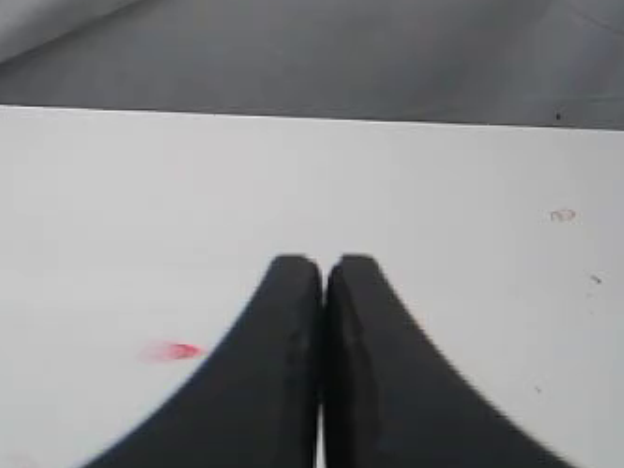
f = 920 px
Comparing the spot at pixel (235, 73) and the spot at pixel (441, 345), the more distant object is the spot at pixel (235, 73).
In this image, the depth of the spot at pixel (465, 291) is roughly 523 millimetres.
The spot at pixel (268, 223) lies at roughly 591 millimetres from the camera.
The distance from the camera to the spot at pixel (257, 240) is 574 millimetres.
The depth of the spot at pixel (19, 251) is 569 millimetres.
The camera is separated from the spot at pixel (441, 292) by 522 millimetres.
